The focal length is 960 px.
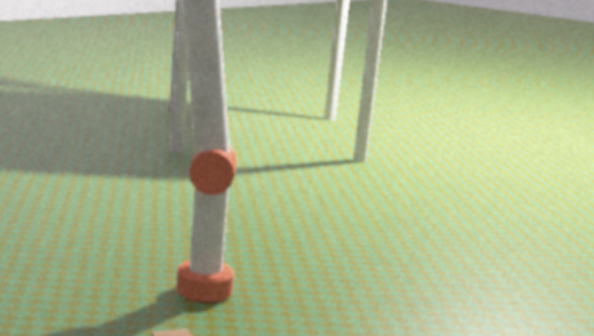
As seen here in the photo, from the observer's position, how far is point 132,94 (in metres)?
2.460

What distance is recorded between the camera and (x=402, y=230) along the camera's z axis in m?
1.600

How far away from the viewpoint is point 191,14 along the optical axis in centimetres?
114.6

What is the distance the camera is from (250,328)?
3.843ft

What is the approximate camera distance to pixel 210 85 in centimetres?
116.7

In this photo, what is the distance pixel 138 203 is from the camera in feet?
5.237

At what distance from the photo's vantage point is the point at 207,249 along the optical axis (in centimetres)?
122.3
